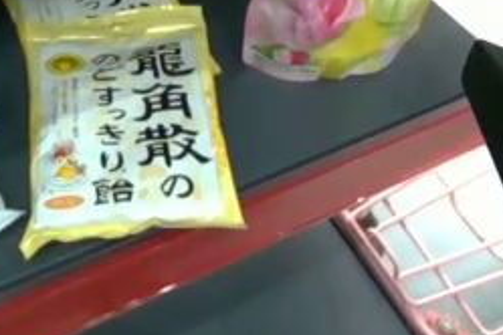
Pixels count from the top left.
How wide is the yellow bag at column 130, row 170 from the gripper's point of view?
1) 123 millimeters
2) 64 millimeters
1
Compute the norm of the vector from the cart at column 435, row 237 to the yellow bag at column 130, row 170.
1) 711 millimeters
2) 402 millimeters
1
